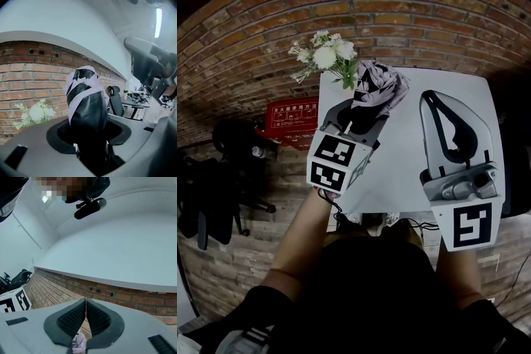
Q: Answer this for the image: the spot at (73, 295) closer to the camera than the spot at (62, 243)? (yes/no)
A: yes
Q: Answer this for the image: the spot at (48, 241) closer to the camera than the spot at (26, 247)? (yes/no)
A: no
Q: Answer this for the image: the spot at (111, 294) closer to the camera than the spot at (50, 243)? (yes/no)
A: yes
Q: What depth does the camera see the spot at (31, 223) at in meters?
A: 1.73 m
